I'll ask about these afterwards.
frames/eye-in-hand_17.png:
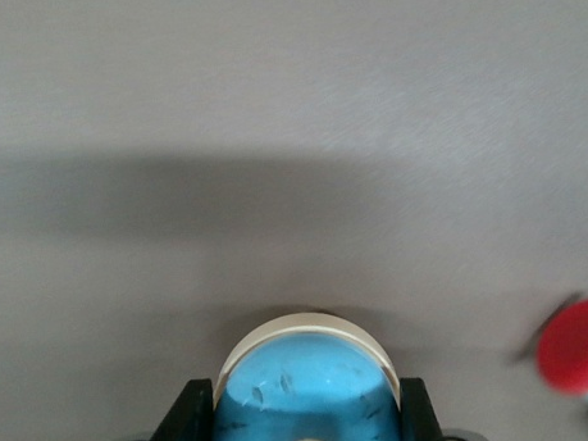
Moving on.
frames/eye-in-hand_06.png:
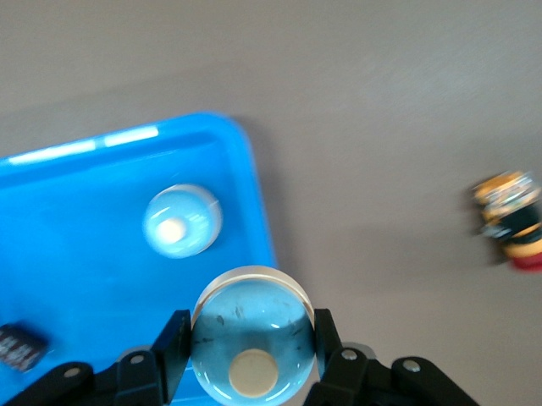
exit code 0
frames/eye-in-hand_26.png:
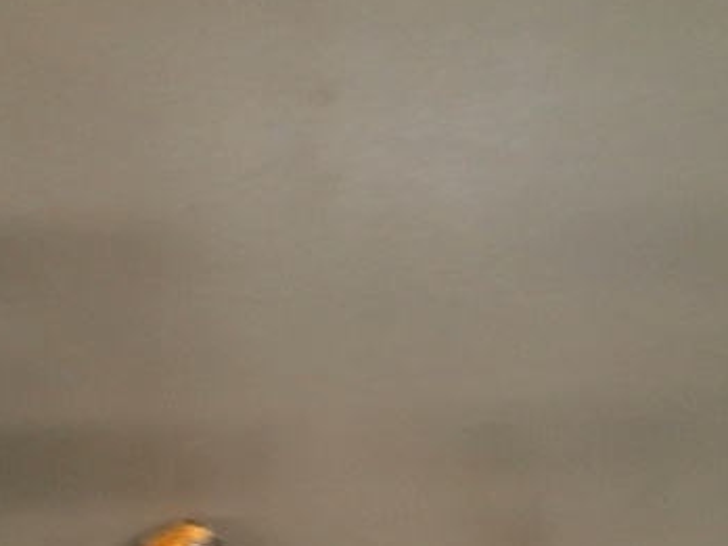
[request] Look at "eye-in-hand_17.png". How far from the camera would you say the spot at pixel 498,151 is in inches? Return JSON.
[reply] {"value_in": 6.7}
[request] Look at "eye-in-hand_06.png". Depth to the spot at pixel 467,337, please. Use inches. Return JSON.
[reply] {"value_in": 12.0}
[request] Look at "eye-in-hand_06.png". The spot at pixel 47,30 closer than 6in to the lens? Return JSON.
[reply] {"value": false}
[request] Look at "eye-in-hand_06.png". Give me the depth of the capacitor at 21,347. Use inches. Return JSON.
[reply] {"value_in": 12.5}
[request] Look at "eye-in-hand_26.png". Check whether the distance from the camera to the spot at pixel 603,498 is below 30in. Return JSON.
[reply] {"value": true}
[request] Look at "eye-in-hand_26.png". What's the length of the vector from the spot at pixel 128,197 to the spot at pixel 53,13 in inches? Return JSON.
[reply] {"value_in": 3.0}
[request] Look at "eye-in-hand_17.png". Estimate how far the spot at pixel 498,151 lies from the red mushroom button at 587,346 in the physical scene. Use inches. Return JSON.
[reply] {"value_in": 2.8}
